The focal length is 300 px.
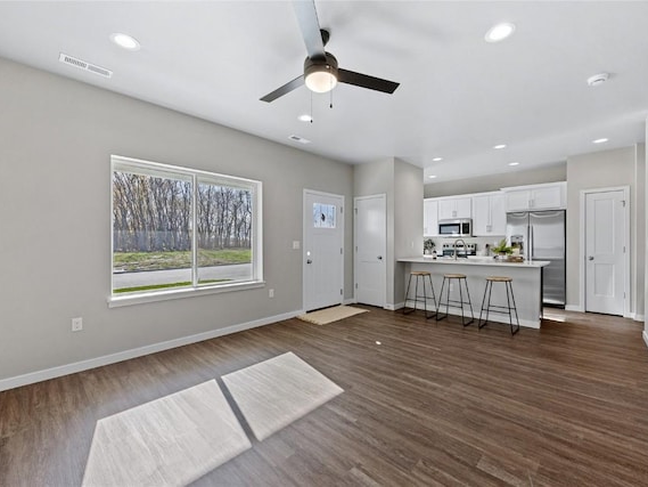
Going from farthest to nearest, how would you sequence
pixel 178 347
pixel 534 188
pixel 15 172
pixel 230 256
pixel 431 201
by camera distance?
pixel 431 201
pixel 534 188
pixel 230 256
pixel 178 347
pixel 15 172

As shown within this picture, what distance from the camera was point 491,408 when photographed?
2.27 m

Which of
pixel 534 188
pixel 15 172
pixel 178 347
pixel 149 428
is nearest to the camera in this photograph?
pixel 149 428

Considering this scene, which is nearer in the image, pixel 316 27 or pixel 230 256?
pixel 316 27

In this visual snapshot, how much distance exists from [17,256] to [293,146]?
3642 mm

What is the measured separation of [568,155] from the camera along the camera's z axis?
551cm

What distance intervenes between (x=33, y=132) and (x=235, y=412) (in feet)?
9.95

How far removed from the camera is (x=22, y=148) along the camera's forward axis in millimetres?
2623

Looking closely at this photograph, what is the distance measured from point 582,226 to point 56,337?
7.71 metres

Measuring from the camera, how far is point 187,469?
5.50 ft

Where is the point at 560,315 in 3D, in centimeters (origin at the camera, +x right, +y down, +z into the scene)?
(409, 124, 518)

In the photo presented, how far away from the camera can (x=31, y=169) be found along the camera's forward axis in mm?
2664

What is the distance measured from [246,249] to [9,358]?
263 centimetres

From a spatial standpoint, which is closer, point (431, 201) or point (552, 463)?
point (552, 463)

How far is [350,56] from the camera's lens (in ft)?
8.36

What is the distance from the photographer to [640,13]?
2074 millimetres

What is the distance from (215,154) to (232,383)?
285 centimetres

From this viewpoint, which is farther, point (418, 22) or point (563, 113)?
point (563, 113)

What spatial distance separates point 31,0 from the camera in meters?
1.95

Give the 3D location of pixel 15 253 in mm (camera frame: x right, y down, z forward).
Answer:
(-2701, 89, 2588)

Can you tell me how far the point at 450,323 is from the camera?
469cm

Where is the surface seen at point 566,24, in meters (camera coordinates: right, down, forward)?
(1.75, -1.58, 2.17)

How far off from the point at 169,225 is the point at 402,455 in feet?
11.1
